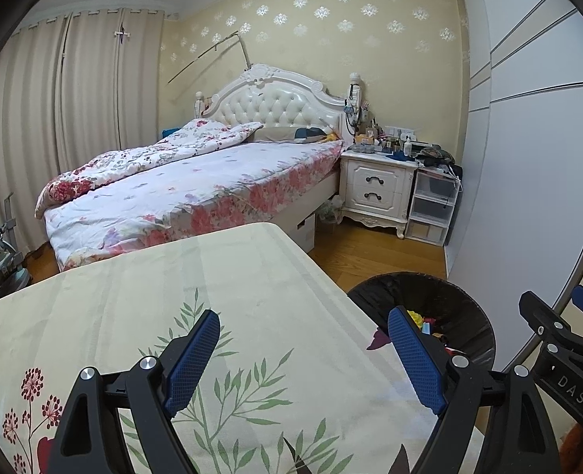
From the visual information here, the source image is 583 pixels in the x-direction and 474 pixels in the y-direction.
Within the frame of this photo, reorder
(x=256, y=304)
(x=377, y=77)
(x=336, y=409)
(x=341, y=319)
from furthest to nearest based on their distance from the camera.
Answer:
(x=377, y=77) → (x=256, y=304) → (x=341, y=319) → (x=336, y=409)

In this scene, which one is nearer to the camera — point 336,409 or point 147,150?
point 336,409

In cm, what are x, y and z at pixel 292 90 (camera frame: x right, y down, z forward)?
(-0.8, -131.3, 189.0)

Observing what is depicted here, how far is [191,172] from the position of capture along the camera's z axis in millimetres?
960

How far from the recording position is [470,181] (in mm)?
1112

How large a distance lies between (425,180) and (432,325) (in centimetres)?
136.1

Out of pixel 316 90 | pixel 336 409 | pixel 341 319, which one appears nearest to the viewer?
pixel 336 409

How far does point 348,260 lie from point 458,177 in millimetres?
995

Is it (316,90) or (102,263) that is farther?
(316,90)

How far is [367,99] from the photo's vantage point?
5.581ft

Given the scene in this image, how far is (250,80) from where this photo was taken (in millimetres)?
2002

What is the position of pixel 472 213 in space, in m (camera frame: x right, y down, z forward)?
(0.898, -0.130, 0.954)

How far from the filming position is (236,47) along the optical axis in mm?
1962

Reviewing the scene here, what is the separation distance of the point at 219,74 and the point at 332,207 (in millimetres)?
2058

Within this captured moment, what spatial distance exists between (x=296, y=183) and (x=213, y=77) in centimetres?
214.3

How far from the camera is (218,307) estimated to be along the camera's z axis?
0.263 meters

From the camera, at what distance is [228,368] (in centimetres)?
19.4

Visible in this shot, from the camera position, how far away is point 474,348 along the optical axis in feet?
0.888

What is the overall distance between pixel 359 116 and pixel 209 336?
2.025m

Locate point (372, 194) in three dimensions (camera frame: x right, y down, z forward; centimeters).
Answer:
(56.3, -30.3, 160.8)

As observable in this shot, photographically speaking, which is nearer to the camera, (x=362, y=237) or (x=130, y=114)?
(x=362, y=237)

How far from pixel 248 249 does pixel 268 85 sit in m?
2.162

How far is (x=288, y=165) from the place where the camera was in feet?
3.615
